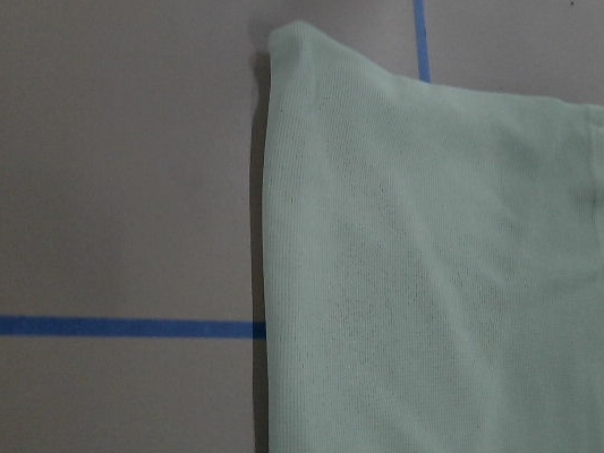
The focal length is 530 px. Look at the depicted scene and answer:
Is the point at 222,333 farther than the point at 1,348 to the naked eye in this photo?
Yes

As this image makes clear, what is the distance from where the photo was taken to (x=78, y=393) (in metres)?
0.26

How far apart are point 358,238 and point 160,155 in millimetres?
134

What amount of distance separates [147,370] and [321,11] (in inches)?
10.73

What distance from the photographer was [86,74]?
11.91 inches

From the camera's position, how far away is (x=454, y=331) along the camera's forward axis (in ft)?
1.18

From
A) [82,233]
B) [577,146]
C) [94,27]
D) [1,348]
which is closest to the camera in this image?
[1,348]

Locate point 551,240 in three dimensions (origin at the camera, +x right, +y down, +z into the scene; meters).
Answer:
(0.199, 0.011, 0.419)

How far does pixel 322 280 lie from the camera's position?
1.071ft

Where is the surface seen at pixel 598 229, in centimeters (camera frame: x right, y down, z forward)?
(25.1, 0.2, 44.3)

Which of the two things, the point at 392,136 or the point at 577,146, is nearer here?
the point at 392,136

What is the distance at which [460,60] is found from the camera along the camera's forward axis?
431mm

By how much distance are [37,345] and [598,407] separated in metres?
0.39

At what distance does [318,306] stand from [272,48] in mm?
172

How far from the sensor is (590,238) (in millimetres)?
433

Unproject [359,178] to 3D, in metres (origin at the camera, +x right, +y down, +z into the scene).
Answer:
(0.039, -0.033, 0.358)

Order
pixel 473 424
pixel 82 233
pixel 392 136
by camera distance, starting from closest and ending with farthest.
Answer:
1. pixel 82 233
2. pixel 473 424
3. pixel 392 136

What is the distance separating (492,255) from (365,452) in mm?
173

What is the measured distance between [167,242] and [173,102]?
0.09 metres

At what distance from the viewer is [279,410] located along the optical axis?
0.971 feet

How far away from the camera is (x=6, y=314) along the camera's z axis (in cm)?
25.7

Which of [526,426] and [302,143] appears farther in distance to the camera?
[526,426]

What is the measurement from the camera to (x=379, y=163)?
0.37 metres
